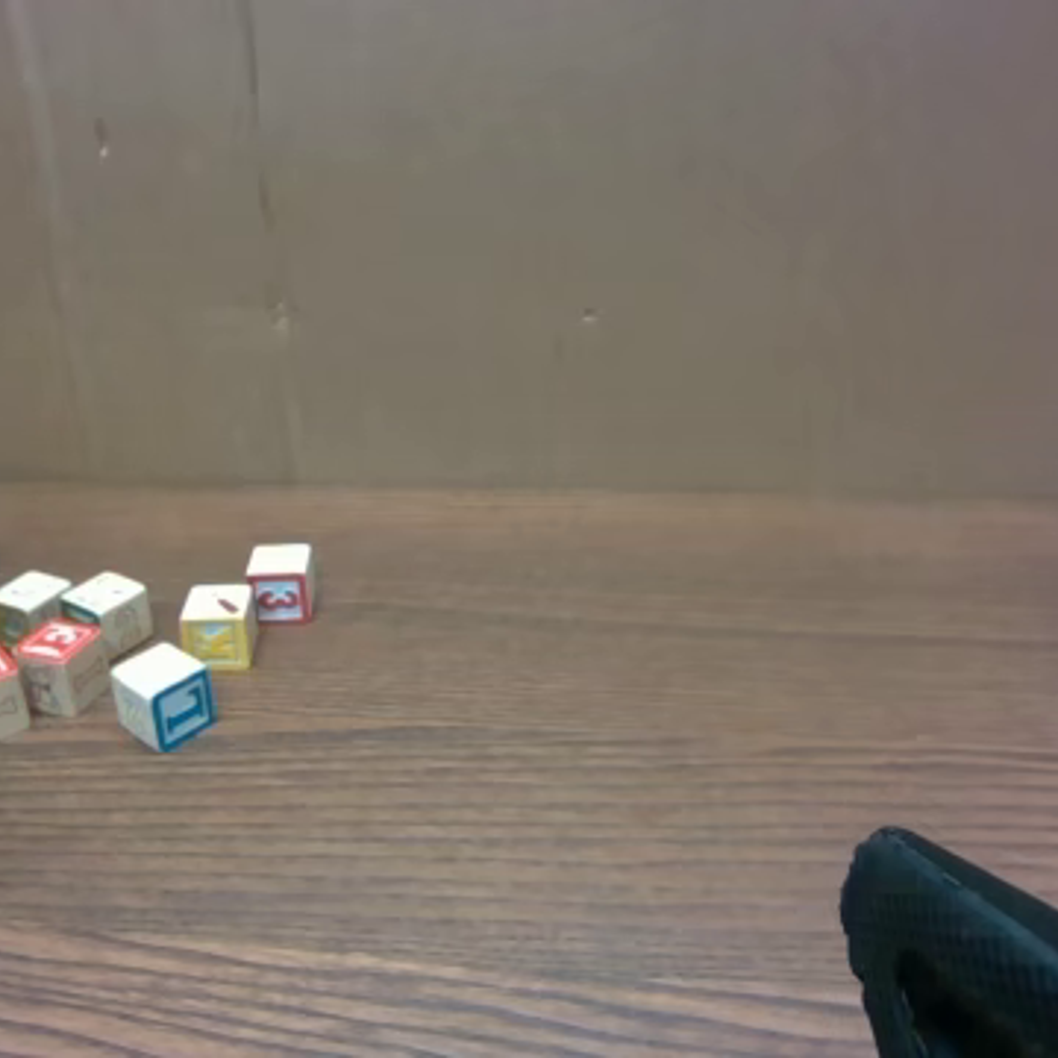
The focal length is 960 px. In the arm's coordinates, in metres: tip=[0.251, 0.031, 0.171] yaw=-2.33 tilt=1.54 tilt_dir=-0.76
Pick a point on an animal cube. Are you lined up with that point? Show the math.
Animal cube: pixel (160, 680)
Going straight down, the gripper lands: below the image
Offset right in the image ≈ -0.106 m
Offset up in the image ≈ 0.255 m
Image right, in the arm's axes = (cos(yaw), sin(yaw)) = (cos(-2.33), sin(-2.33)) = (-0.688, -0.725)
Image up, in the arm's axes = (-sin(yaw), cos(yaw)) = (0.725, -0.688)
Move = offset right * image right + offset up * image up = -0.106 * (-0.688, -0.725) + 0.255 * (0.725, -0.688) = (0.258, -0.099) m
Target = tip + move = (0.251, 0.031) + (0.258, -0.099) = (0.509, -0.068) m
Length of the move = sqrt(0.258^2 + (-0.099)^2) = 0.276 m
Lined up (within 0.02 m)? 0.276 >= 0.02, so no
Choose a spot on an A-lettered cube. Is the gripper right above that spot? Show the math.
A-lettered cube: pixel (218, 603)
Going straight down, the gripper lands: below the image
Offset right in the image ≈ -0.091 m
Offset up in the image ≈ 0.317 m
Image right, in the arm's axes = (cos(yaw), sin(yaw)) = (cos(-2.33), sin(-2.33)) = (-0.688, -0.725)
Image up, in the arm's axes = (-sin(yaw), cos(yaw)) = (0.725, -0.688)
Move = offset right * image right + offset up * image up = -0.091 * (-0.688, -0.725) + 0.317 * (0.725, -0.688) = (0.292, -0.152) m
Target = tip + move = (0.251, 0.031) + (0.292, -0.152) = (0.543, -0.121) m
Length of the move = sqrt(0.292^2 + (-0.152)^2) = 0.329 m
Lined up (within 0.02 m)? 0.329 >= 0.02, so no
